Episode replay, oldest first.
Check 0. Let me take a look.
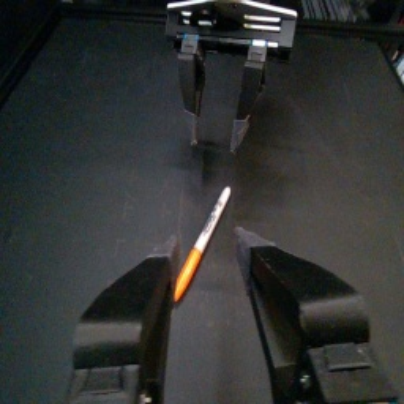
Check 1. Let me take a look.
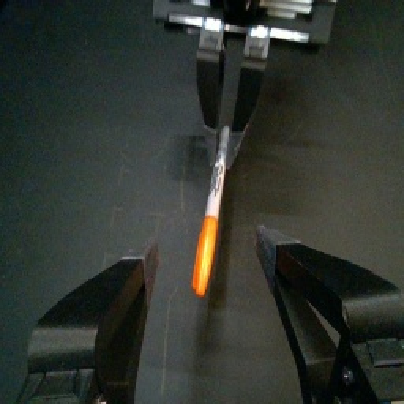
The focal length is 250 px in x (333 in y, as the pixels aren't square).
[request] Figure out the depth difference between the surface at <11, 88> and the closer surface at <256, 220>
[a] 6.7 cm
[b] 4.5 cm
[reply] a
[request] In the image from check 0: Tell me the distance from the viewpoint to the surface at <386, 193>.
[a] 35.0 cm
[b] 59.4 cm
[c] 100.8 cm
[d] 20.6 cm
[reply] a
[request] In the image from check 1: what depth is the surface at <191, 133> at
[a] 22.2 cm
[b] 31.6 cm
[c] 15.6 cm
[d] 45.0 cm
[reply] b
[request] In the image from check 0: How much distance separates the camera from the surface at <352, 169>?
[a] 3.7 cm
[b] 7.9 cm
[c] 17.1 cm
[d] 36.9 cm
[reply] d
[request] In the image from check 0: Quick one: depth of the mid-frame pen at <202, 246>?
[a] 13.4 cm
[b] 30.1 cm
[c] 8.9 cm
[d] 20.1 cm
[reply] b
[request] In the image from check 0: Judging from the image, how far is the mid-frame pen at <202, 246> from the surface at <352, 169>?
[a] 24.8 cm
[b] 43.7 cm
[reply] a
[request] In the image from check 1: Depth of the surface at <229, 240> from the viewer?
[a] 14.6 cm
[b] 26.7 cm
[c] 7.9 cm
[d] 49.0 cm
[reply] b
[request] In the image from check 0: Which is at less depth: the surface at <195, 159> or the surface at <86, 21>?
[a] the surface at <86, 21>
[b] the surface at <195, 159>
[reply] b
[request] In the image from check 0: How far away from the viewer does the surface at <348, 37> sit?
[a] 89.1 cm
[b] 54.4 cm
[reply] b
